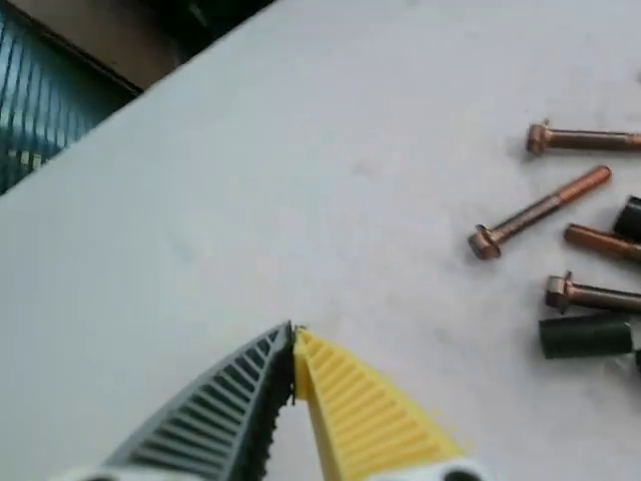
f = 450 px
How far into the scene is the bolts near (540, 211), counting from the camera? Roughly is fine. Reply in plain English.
223 mm or so.

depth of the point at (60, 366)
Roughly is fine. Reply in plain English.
Its depth is about 348 mm.

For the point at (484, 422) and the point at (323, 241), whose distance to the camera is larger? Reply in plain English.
Probably the point at (323, 241).

